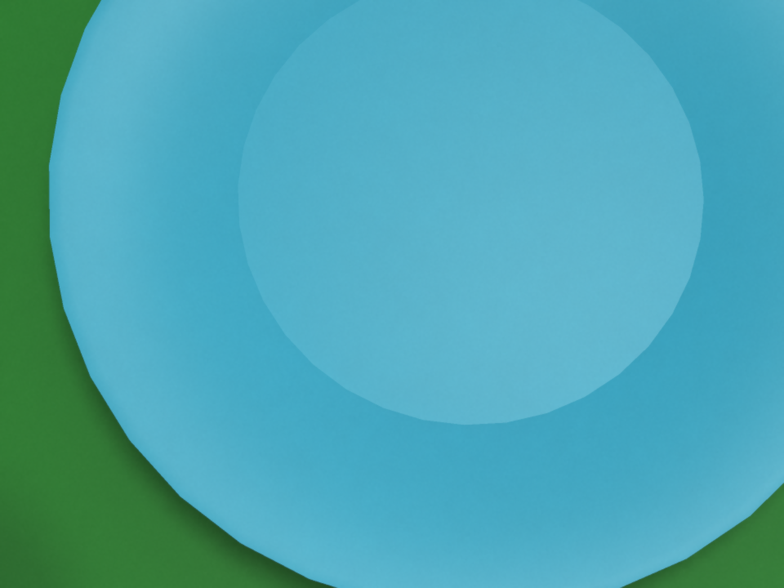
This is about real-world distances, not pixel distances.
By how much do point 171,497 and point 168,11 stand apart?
10.9 cm

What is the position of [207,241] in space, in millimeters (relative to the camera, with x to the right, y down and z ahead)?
(-41, -12, 343)

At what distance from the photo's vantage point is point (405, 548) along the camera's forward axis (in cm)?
32.3

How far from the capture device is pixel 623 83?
1.155 feet

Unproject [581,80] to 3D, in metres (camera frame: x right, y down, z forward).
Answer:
(0.043, -0.049, 0.352)

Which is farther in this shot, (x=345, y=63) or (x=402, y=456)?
(x=345, y=63)

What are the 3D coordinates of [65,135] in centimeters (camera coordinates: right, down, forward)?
(-7.2, -3.5, 33.8)

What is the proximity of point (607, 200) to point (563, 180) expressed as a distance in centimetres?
1.1

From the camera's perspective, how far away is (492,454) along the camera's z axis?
33.3cm

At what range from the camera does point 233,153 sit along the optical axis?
0.349 meters

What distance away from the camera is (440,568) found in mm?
321

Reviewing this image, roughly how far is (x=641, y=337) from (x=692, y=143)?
4.6 cm

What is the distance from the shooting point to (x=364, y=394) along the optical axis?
339 mm

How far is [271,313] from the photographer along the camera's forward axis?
0.343 metres

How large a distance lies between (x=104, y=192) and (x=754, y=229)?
14.3 centimetres

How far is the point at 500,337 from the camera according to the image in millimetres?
341

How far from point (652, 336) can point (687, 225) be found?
0.088 ft

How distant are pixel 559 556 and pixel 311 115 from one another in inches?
4.46

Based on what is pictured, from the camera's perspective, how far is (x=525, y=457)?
332mm
